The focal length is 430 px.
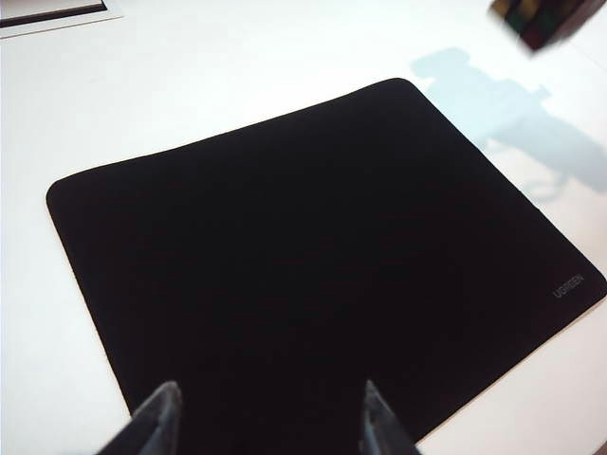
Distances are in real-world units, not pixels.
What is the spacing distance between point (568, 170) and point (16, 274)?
1.592ft

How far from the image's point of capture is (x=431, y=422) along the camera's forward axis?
0.28 meters

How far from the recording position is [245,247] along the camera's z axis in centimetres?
32.3

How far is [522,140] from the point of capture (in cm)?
44.7

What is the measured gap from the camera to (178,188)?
34.3 centimetres

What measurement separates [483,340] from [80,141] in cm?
35.2

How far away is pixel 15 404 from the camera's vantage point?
248 mm

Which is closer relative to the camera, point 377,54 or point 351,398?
point 351,398

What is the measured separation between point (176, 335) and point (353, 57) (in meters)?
0.35

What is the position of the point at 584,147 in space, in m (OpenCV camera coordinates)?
(0.289, -0.086, 0.458)

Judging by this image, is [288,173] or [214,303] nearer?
[214,303]

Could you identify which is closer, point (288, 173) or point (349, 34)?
point (288, 173)

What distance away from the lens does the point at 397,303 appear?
1.046 ft

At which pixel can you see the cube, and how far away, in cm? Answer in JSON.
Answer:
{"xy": [536, 19], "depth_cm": 34.3}

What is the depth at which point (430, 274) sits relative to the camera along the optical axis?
1.105 feet

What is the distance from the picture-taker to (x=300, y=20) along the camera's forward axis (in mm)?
498

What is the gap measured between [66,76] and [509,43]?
50.4 cm

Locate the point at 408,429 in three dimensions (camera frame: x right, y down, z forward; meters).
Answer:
(0.061, 0.127, 0.273)
